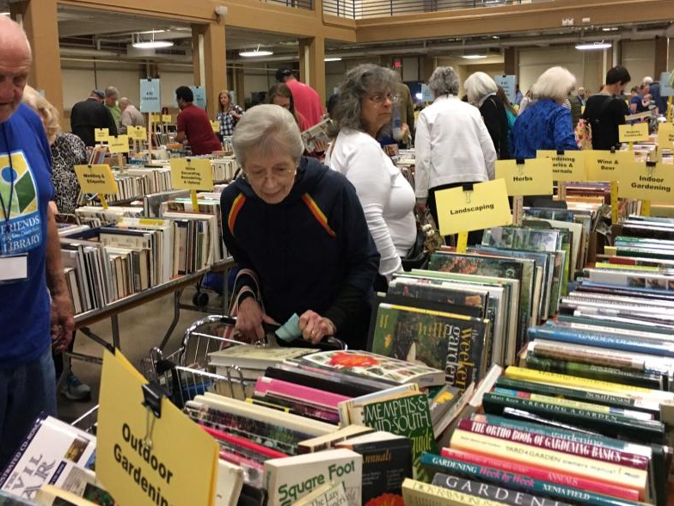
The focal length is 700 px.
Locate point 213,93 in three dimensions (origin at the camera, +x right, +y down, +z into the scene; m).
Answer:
(-2.14, -2.77, 12.15)

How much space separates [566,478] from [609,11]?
1435cm

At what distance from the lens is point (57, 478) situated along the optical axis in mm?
1231

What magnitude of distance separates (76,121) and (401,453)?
8288mm

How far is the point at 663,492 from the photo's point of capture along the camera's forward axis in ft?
3.99

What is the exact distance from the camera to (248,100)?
68.1 feet

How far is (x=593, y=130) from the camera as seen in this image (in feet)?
21.6

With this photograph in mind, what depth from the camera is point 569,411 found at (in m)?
1.33

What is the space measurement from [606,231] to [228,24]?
10.4 metres

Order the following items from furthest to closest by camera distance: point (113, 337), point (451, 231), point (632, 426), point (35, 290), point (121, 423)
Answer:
point (113, 337) > point (451, 231) > point (35, 290) > point (632, 426) > point (121, 423)

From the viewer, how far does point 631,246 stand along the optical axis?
267 cm

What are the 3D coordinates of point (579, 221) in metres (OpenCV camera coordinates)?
(1.02, -0.13, 2.97)

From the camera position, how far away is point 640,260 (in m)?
2.46

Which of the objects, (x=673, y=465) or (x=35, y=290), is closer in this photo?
(x=673, y=465)

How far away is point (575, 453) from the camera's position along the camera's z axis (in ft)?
3.91

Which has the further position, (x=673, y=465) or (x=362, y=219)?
(x=362, y=219)

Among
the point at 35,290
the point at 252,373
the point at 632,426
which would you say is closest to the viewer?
the point at 632,426

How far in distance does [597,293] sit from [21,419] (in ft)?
5.70

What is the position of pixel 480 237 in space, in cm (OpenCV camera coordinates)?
(88, -10, 429)

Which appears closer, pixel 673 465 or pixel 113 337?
pixel 673 465

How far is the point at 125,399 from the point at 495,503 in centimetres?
55

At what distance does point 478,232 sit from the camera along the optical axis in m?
4.34

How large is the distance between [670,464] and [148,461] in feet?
2.99
